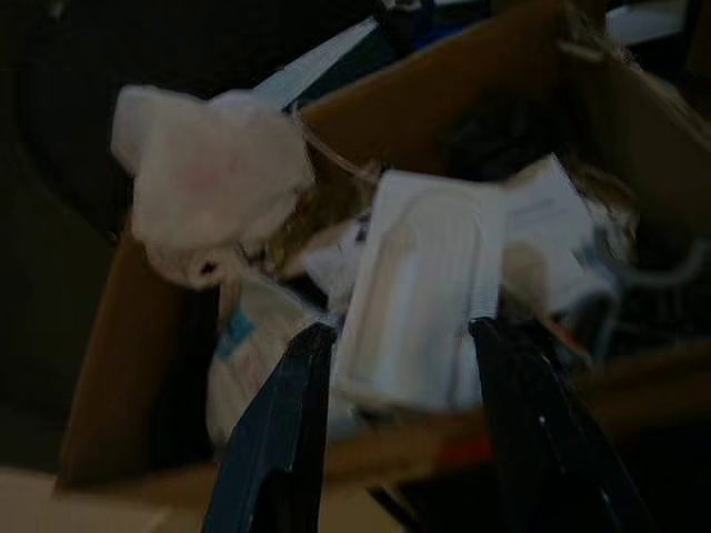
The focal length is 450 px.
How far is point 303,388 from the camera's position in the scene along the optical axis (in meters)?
0.080

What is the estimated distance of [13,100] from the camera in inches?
19.16

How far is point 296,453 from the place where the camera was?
0.069 metres

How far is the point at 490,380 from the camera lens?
92 millimetres

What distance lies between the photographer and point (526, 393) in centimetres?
7.9

